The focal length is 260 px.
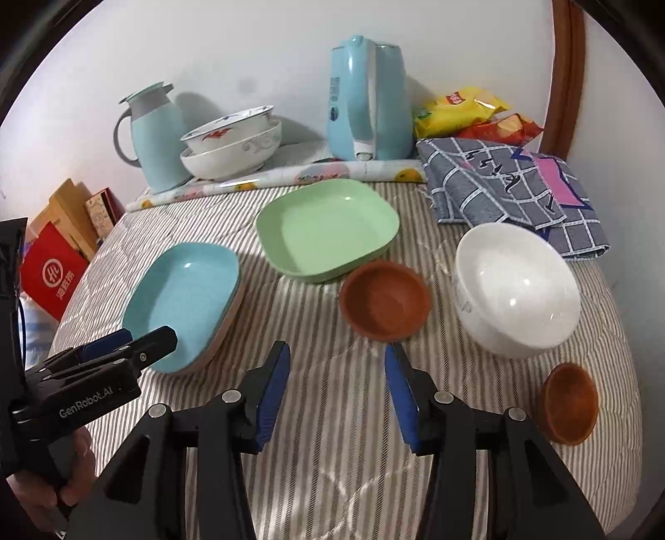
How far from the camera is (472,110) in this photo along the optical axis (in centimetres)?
30.4

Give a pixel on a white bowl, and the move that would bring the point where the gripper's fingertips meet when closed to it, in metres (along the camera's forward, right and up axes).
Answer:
(515, 287), offset (0.068, 0.164, 0.033)

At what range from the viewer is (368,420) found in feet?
0.550

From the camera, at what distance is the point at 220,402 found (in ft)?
0.229

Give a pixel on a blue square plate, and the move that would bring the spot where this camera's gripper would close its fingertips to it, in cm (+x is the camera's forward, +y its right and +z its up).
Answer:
[185,303], offset (11.2, -16.7, 1.4)

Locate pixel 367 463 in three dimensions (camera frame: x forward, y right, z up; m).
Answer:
(0.148, 0.021, -0.128)

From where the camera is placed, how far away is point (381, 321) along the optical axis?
0.211 m

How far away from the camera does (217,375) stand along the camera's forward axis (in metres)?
0.197

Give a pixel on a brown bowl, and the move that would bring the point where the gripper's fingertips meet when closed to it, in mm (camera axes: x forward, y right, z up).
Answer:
[384,299], offset (90, 39, 22)

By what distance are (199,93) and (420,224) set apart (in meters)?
0.535

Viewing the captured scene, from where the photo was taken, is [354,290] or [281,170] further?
[281,170]

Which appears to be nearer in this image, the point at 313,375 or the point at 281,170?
the point at 313,375

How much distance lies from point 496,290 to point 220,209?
37.9cm

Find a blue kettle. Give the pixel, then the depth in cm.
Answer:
[367,104], 25.0 cm

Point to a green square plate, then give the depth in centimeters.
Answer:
(328, 227), 29.8 centimeters

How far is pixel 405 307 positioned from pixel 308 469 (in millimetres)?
153

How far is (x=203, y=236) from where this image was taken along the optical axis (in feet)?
1.047

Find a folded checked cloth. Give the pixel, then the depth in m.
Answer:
(511, 191), 0.256 m

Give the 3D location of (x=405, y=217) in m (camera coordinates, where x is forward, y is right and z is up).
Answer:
(0.297, 0.082, 0.081)

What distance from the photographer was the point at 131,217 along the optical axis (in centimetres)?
40.4

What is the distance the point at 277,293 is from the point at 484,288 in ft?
0.642

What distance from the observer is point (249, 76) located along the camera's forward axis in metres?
0.363

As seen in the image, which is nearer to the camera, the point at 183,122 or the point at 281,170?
the point at 281,170
